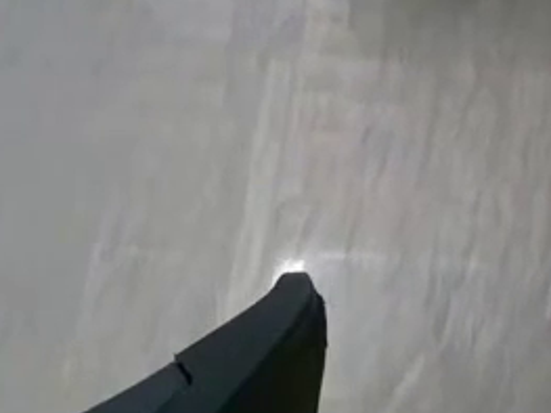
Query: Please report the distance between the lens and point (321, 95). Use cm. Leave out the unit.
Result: 27.6
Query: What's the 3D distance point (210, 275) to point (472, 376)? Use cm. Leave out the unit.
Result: 10.4
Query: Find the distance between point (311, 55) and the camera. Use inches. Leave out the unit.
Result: 11.1
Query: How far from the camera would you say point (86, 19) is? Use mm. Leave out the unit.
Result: 307
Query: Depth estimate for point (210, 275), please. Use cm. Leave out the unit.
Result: 26.6
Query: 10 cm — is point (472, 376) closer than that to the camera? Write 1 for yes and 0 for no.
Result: 0
